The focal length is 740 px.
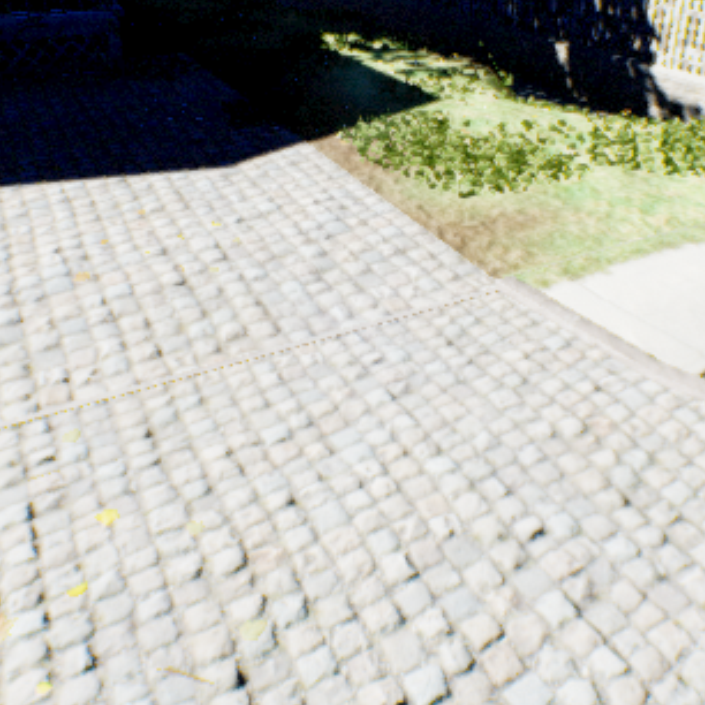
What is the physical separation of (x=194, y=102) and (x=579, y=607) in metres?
9.08

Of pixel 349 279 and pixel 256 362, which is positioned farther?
pixel 349 279

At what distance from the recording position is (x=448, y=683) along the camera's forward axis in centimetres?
333

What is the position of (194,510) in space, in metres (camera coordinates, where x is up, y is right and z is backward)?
(-0.76, -0.81, -4.06)

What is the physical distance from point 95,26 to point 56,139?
3485 millimetres

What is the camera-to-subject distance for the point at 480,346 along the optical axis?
5.30 meters

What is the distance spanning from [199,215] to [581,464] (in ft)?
14.6

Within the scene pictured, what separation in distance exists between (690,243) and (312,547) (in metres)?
4.59

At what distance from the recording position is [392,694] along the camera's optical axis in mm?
3291

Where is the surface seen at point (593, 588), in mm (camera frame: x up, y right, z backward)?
(-1041, 1114, -3687)

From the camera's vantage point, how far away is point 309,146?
8904 mm

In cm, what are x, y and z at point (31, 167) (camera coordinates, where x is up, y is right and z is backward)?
(216, -369, -825)

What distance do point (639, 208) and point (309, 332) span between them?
3.99m

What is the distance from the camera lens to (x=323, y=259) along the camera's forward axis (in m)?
6.44

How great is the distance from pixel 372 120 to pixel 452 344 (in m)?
5.50

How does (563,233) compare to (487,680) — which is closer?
(487,680)

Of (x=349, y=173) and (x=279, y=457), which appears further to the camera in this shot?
(x=349, y=173)

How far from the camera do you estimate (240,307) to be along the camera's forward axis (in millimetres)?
5773

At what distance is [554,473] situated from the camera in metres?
4.26

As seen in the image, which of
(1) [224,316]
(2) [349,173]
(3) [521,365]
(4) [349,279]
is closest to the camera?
(3) [521,365]

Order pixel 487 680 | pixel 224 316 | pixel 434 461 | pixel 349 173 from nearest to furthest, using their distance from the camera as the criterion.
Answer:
pixel 487 680 → pixel 434 461 → pixel 224 316 → pixel 349 173

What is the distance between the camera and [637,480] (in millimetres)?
4227

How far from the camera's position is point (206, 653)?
11.2 feet
